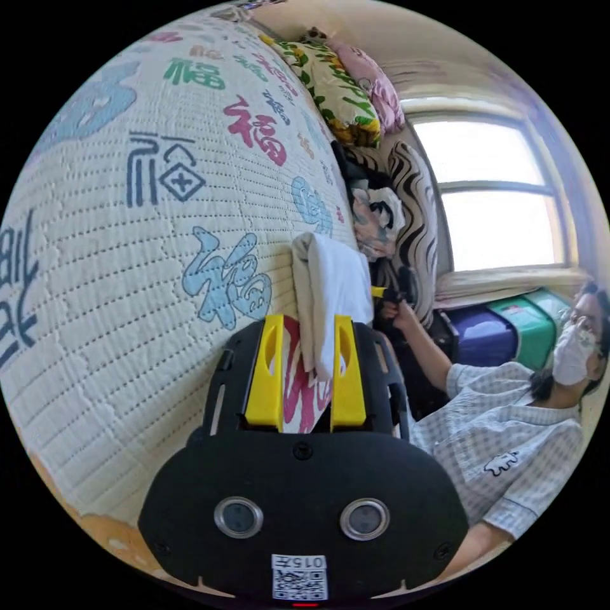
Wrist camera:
If I'm looking through this camera, how far away is the spot at 394,269?
66.5 cm or so.
Which is more close to camera, the spot at 333,189 or the spot at 415,168?
The spot at 333,189, I think.
Tell me how far it is between the spot at 378,216 and the spot at 323,153.
I get 30.4 cm.
How far is the spot at 302,150 from where the picture was taken?
Its depth is about 25.0 cm.
How far off is the spot at 415,168 from the spot at 340,231?
Around 72.2 cm, point to point.
What distance separates the spot at 378,216 from the camera?
Close to 57.0 cm.
